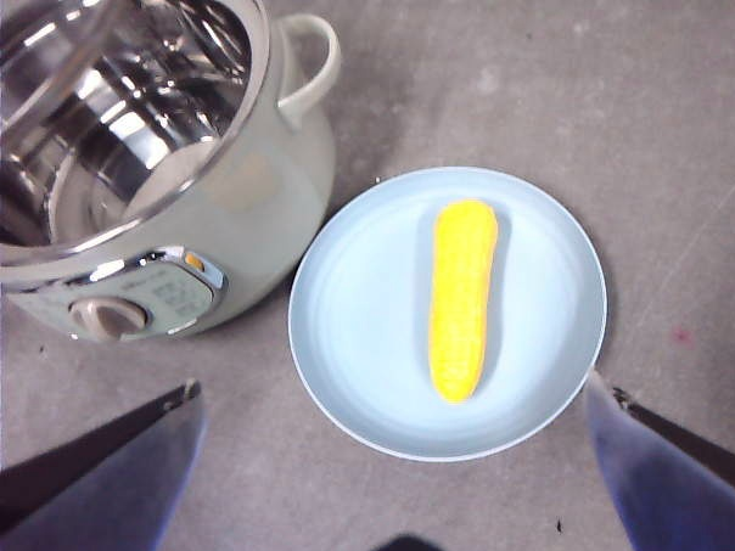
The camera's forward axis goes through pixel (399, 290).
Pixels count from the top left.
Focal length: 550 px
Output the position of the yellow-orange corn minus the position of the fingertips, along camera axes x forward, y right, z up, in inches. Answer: [7.6, 1.5, 0.8]
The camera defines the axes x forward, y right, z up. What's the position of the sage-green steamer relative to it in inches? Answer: [12.5, -3.1, 2.4]
